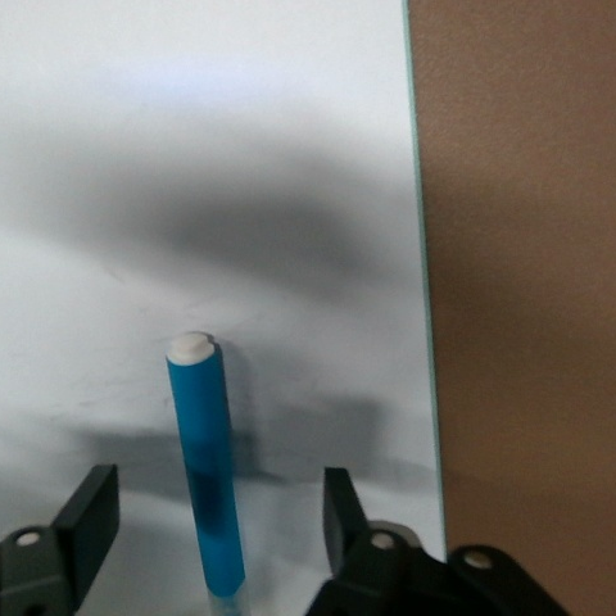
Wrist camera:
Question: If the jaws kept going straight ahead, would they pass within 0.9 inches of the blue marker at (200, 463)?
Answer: yes

